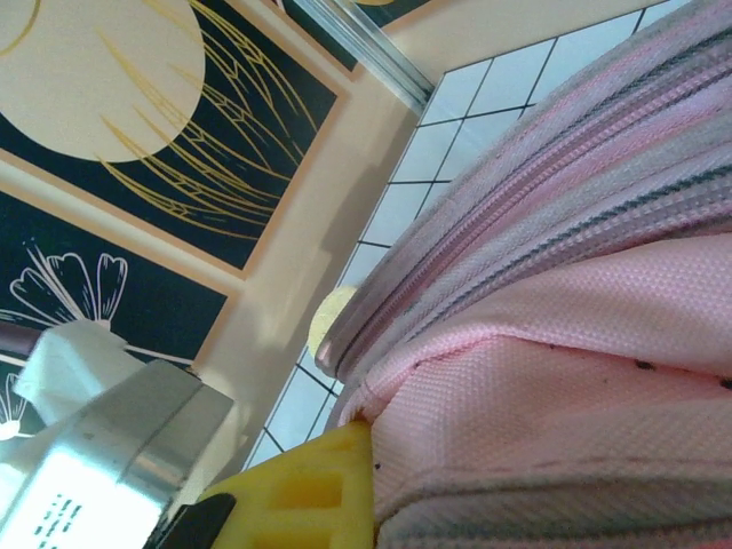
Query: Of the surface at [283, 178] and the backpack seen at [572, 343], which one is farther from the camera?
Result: The surface at [283, 178].
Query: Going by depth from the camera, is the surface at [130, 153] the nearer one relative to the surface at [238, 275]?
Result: Yes.
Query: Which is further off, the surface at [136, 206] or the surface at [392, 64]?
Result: The surface at [392, 64].
